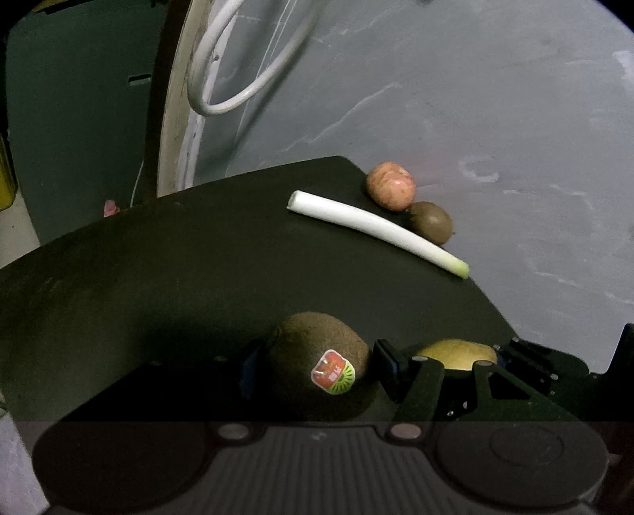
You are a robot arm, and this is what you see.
> Please identify which of the dark table at x=178, y=269 and the brown kiwi at x=317, y=357 is nearest the camera.
[a] the brown kiwi
[b] the dark table
[a]
> Please identify which of the grey wall at x=495, y=119 and point x=354, y=111 is nearest the camera.
[a] point x=354, y=111
[b] the grey wall at x=495, y=119
[b]
> Please identify which of point x=193, y=201 and point x=157, y=308 is nearest the camera.
[a] point x=193, y=201
[b] point x=157, y=308
[b]
> Please identify which of point x=447, y=271 and point x=518, y=353 is nearest the camera.
[a] point x=518, y=353
[b] point x=447, y=271
[a]
> Please identify which of point x=344, y=475 and point x=422, y=142 is nearest the camera.
[a] point x=422, y=142
[b] point x=344, y=475
[b]
